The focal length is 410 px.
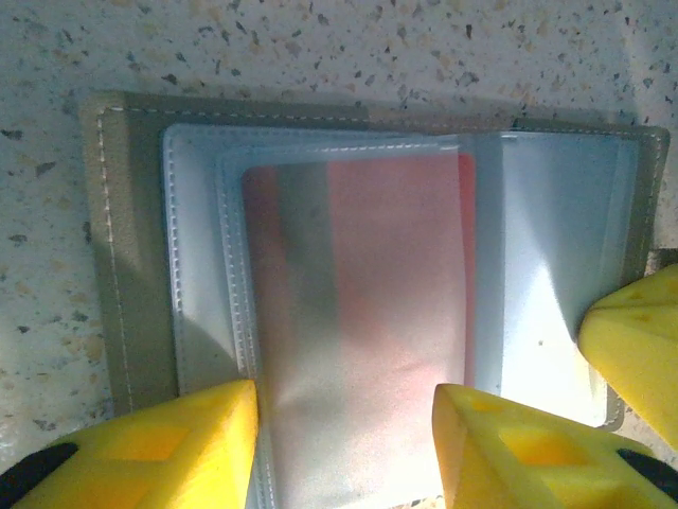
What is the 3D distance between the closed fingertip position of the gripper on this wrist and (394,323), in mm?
24

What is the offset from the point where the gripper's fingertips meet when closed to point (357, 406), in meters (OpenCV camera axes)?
(0.003, 0.005, 0.012)

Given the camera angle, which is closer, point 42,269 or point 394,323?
point 42,269

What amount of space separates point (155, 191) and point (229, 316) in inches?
1.23

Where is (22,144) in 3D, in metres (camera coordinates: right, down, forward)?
(-0.060, -0.021, 0.078)

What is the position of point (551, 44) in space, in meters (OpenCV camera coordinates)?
(0.061, -0.061, 0.118)

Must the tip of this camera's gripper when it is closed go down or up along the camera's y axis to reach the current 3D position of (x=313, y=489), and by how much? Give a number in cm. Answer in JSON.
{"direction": "down", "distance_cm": 2.6}

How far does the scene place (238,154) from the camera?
8.8 centimetres

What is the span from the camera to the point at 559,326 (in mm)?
129

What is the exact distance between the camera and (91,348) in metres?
0.087

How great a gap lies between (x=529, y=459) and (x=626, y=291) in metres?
0.084

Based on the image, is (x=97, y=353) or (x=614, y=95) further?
(x=614, y=95)

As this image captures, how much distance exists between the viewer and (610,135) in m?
0.129

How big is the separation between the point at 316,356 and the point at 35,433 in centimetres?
6.1

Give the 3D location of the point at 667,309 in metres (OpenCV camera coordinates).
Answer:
(0.091, 0.015, 0.113)

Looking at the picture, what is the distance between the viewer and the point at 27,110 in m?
0.078

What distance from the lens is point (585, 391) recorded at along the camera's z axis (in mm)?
140

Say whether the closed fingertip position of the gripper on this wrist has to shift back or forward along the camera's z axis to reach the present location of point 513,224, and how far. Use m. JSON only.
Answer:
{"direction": "forward", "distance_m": 0.021}

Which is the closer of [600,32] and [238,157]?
[238,157]

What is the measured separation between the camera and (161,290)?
3.49 inches

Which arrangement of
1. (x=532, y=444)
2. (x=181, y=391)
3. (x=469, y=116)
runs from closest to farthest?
(x=532, y=444)
(x=181, y=391)
(x=469, y=116)

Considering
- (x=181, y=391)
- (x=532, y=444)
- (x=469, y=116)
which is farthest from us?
(x=469, y=116)

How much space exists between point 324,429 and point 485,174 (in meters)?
0.078

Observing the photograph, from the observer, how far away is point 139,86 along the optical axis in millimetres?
83

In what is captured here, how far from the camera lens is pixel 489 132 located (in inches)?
4.48

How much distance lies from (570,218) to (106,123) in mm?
124
